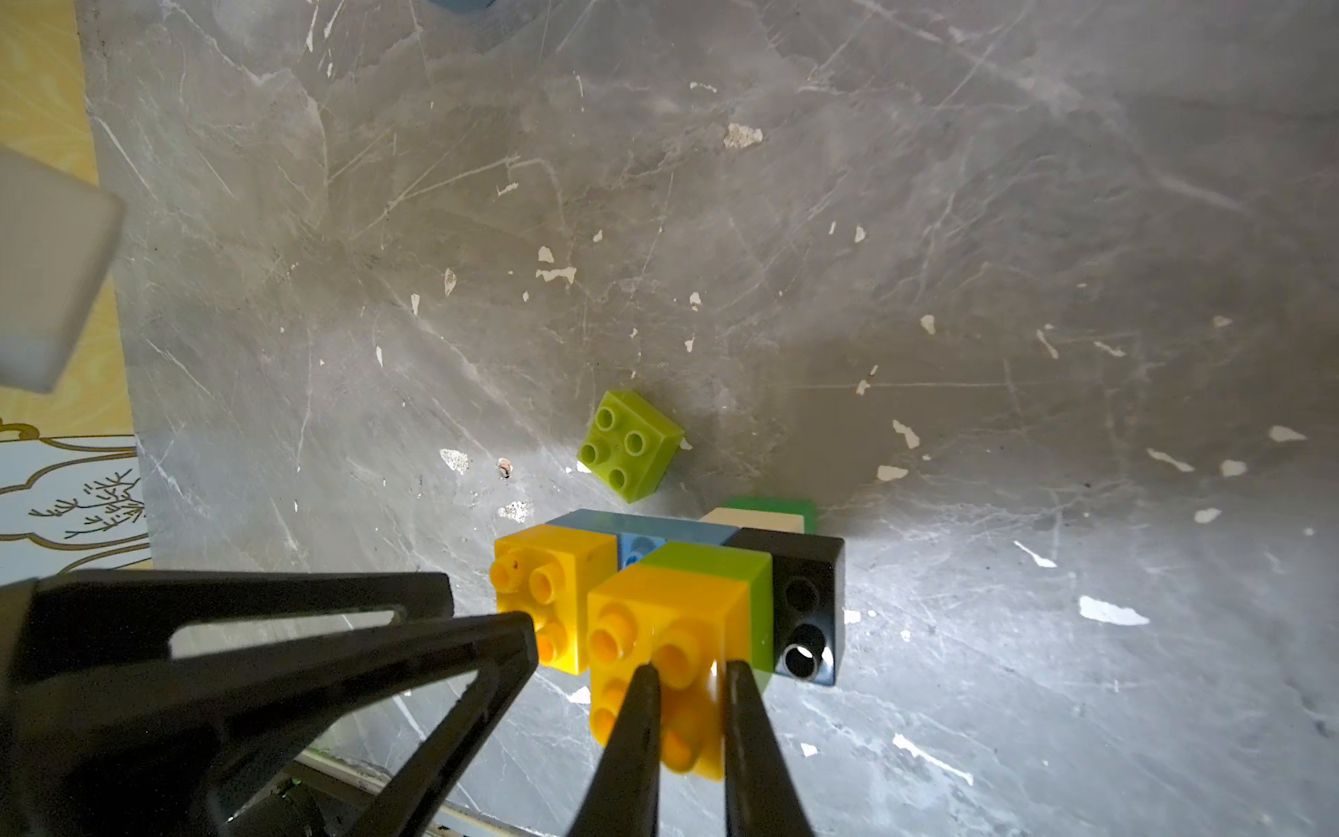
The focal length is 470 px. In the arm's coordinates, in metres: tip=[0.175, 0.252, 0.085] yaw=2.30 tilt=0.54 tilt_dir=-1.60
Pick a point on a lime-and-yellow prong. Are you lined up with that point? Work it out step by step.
Lime-and-yellow prong: at (672, 638)
Going straight down, the gripper lands at: (689, 687)
Error right in the image: about 0.001 m
Error up in the image: about 0.015 m
Image right, in the arm's axes = (cos(yaw), sin(yaw)) = (cos(2.30), sin(2.30)) = (-0.666, 0.746)
Image up, in the arm's axes = (-sin(yaw), cos(yaw)) = (-0.746, -0.666)
Move = error right * image right + error up * image up = 0.001 * (-0.666, 0.746) + 0.015 * (-0.746, -0.666) = (-0.012, -0.009) m
Target = tip + move = (0.175, 0.252) + (-0.012, -0.009) = (0.163, 0.243) m
Distance to move = sqrt((-0.012)^2 + (-0.009)^2) = 0.015 m
Lined up (within 0.02 m)? 0.015 < 0.02, so yes
